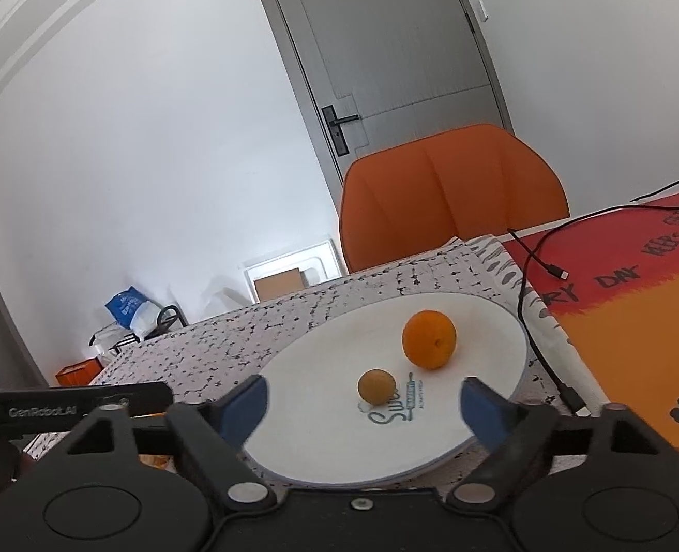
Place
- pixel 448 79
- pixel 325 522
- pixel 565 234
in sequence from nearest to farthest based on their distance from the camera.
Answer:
1. pixel 325 522
2. pixel 565 234
3. pixel 448 79

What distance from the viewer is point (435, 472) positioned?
0.196 meters

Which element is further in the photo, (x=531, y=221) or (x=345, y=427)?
(x=531, y=221)

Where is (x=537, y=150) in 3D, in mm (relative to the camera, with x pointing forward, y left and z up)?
(1358, -792, 516)

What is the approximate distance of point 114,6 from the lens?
1.471 m

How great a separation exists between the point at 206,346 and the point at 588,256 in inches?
19.83

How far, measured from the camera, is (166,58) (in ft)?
5.181

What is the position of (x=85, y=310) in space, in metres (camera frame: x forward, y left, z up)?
(2.108, 1.658, -0.207)

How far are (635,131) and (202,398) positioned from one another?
1.018 meters

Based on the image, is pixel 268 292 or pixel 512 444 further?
pixel 268 292

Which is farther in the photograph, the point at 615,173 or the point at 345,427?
the point at 615,173

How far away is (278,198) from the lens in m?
1.786

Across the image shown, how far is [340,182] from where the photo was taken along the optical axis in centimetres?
172.2

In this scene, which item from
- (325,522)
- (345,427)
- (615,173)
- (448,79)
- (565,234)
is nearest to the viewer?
(325,522)

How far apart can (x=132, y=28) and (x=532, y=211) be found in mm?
2081

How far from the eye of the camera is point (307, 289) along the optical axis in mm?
582

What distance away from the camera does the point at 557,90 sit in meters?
1.002

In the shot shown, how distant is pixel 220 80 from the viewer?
1.609 metres

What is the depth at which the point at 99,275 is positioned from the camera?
2.017m

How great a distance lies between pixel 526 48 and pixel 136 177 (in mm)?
1895

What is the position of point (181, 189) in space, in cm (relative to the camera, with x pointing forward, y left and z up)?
(180.9, 80.3, 43.9)

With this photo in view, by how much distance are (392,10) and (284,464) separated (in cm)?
180.9

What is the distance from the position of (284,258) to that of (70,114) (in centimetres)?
158.0
